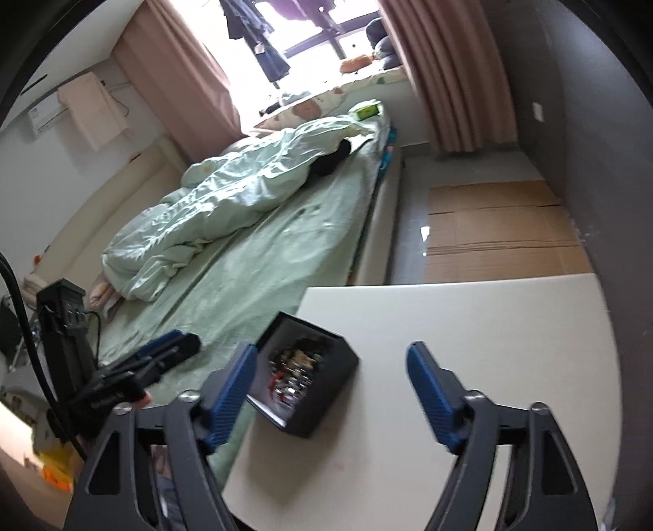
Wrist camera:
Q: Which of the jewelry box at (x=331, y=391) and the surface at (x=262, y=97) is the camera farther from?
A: surface at (x=262, y=97)
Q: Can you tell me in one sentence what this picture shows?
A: A bedroom seen from a gripper's camera, with an open black box of small items on a white table, an unmade bed with pale green bedding, and pinkish curtains by a bright window.
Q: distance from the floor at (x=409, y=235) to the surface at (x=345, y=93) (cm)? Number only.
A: 106.4
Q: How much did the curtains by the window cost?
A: Can't tell from the photo.
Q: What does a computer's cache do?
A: It keeps frequently used data close at hand so it can be reached faster.
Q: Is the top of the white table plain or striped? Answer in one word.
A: Plain
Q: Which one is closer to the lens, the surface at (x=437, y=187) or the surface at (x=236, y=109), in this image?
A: surface at (x=437, y=187)
